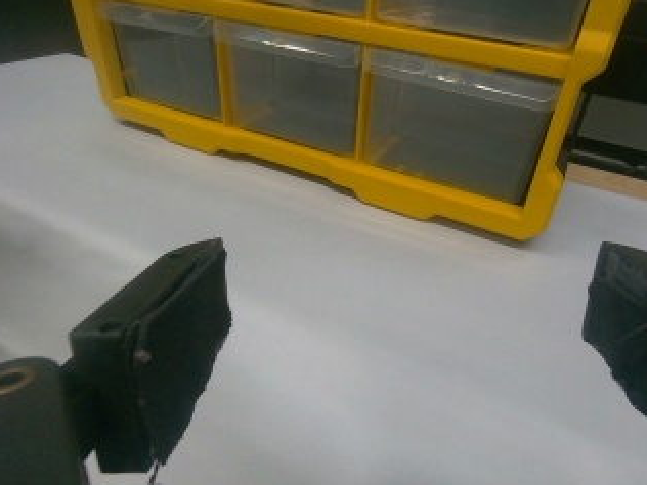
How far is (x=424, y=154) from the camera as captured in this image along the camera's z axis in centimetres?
29.7

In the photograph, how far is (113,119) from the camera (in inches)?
17.33

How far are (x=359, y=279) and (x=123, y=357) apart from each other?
0.20 m

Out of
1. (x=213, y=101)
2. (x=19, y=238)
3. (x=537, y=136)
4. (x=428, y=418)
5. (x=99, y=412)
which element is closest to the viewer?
(x=99, y=412)

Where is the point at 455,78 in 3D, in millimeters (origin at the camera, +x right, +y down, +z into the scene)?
(77, -95, 252)

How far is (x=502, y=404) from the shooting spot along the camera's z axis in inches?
7.42

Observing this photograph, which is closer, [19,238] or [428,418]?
[428,418]

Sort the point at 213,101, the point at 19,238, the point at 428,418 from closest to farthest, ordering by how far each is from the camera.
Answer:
the point at 428,418 < the point at 19,238 < the point at 213,101

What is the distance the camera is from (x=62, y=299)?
0.24 m

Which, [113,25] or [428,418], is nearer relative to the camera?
[428,418]

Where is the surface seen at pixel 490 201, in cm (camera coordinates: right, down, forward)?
(11.0, -2.7, 28.5)

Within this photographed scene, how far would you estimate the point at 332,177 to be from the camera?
33.0 cm

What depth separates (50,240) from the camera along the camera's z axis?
28.1 centimetres

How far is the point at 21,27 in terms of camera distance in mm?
581

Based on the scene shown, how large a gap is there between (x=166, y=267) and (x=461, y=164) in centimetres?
24.2

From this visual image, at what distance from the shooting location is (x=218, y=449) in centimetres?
17.3

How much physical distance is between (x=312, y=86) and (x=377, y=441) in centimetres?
23.6

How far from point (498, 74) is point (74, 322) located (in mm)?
256

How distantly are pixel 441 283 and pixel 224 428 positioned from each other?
14.0 cm

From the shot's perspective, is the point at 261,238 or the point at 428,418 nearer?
the point at 428,418

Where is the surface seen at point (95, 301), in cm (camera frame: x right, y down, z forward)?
(-11.6, 3.0, 23.7)

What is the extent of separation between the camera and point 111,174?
0.35m

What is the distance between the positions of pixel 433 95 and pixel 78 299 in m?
0.23
